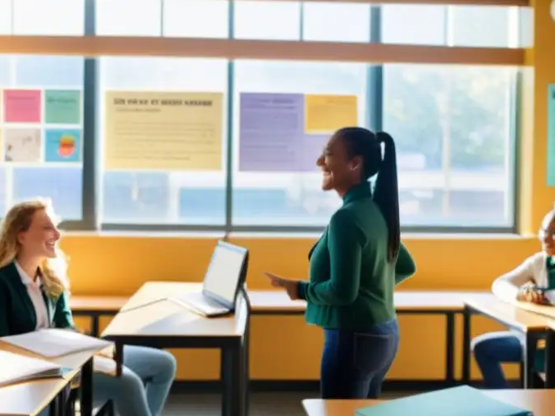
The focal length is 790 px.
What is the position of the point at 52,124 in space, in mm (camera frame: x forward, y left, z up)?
(5047, 1420, 529)

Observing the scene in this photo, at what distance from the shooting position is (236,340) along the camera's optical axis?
3117 mm

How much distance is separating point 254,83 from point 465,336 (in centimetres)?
205

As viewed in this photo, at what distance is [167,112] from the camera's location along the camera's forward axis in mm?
5036

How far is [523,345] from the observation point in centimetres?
363

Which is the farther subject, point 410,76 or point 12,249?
point 410,76

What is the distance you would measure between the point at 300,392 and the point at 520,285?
165cm

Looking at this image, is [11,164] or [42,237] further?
[11,164]

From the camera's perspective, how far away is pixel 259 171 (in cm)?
510

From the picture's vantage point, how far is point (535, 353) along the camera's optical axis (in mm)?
3563

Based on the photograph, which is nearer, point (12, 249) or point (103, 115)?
point (12, 249)

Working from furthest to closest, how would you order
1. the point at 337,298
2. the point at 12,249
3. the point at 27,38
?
1. the point at 27,38
2. the point at 12,249
3. the point at 337,298

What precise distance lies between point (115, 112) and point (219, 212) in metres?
0.91

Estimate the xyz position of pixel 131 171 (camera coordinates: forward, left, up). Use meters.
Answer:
(5.08, 0.93, 0.24)

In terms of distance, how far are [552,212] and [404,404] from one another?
2200mm

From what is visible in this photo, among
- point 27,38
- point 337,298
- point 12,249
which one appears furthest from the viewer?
point 27,38

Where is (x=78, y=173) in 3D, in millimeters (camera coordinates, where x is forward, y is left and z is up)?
(5104, 1269, 221)

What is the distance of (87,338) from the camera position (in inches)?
113

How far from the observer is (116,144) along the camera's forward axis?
5.03m

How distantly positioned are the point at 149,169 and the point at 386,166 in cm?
263

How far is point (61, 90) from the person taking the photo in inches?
199

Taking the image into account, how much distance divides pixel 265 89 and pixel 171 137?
26.5 inches

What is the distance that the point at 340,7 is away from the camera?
505cm
